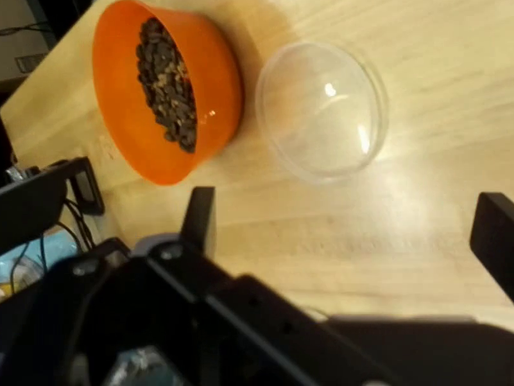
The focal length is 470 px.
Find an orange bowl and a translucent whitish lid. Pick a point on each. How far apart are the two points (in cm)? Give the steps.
Orange bowl: at (154, 155), depth ≈ 32.4 cm
Translucent whitish lid: at (319, 102), depth ≈ 25.8 cm
Difference across the image ≈ 10.9 cm
Depth difference = 32.4 - 25.8 = 6.6 cm
Total distance = √(difference across the image² + depth difference²) = √(10.9² + 6.6²) = 12.7 cm
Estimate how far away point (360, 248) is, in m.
0.27
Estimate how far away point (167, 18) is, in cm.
25.8
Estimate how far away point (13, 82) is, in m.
1.11
